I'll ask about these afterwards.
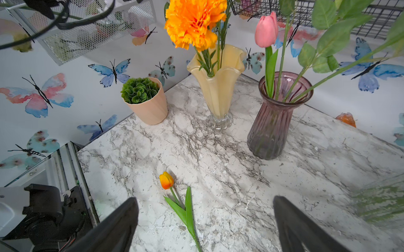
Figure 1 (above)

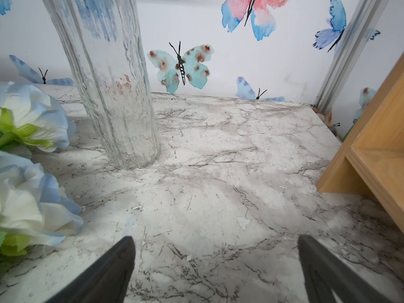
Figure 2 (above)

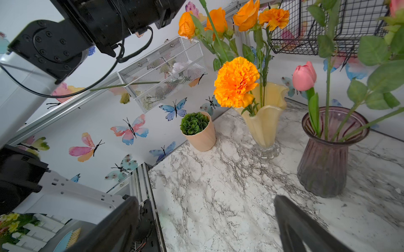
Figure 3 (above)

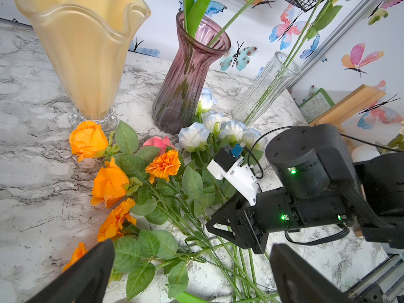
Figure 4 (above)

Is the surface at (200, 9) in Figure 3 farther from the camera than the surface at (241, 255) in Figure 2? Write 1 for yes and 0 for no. 1
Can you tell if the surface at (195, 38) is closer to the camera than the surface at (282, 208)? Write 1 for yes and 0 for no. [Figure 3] 0
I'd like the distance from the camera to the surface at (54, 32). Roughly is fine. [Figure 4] 0.16 meters
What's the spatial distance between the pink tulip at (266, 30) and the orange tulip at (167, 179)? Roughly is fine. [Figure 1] 0.37 meters
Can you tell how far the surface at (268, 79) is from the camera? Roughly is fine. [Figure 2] 0.42 meters
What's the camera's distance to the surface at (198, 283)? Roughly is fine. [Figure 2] 0.16 meters
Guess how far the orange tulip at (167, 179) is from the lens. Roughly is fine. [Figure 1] 0.39 meters
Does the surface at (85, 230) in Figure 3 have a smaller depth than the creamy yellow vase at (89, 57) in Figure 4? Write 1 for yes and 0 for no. 0
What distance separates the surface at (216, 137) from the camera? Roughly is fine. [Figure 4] 0.40 meters
